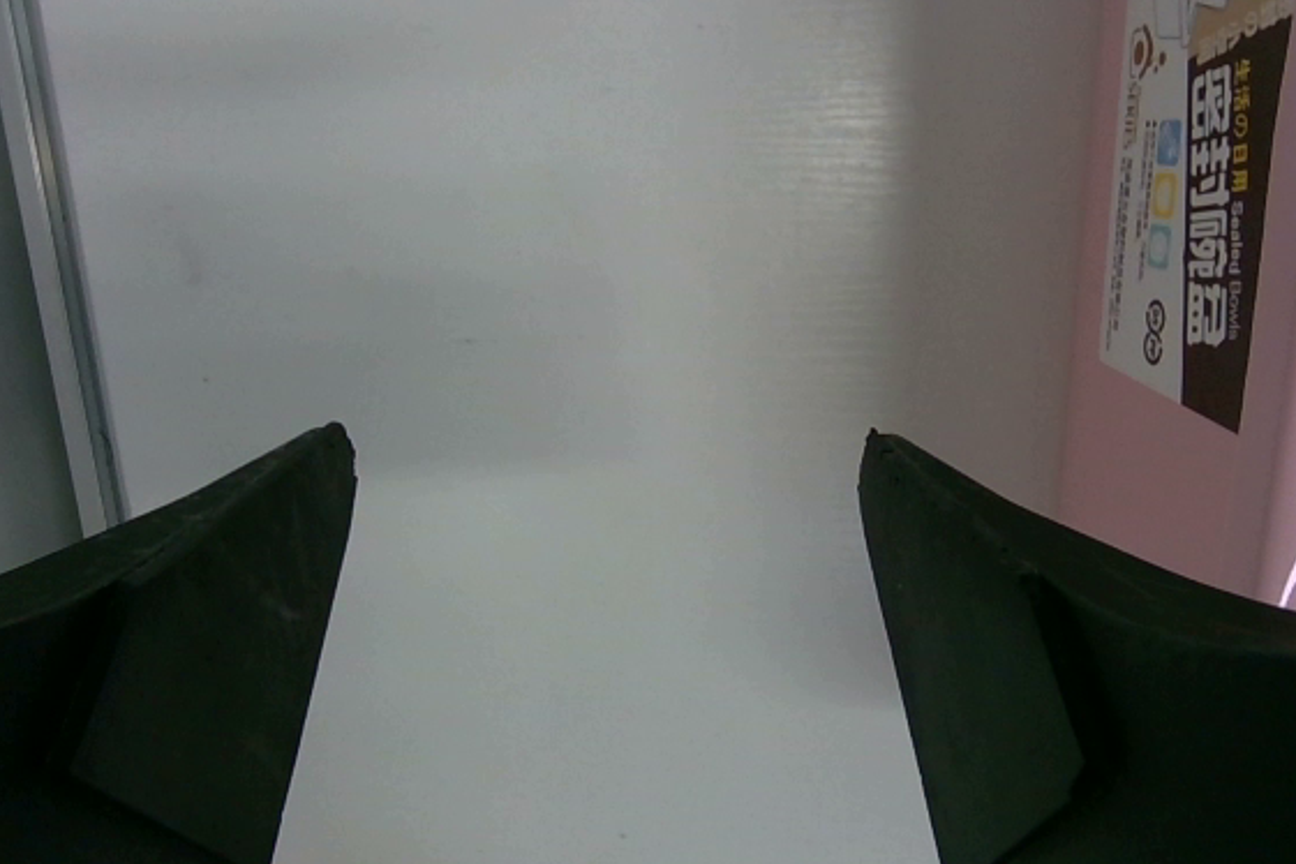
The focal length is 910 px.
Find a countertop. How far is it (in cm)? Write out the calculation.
Location: (594, 246)
Edges: (100, 339), (1068, 339)
Size in pixels = 1068 - 100 = 968 px
Physical size ≈ 33.1 cm
Distance from the camera = focal length * physical size / size in pixels = 910 * 33.1 / 968 = 31.1 cm
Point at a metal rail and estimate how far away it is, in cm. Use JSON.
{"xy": [45, 225], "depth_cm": 30.5}
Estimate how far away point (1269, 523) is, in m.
0.17
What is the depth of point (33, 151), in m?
0.30
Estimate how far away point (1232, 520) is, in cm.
18.1
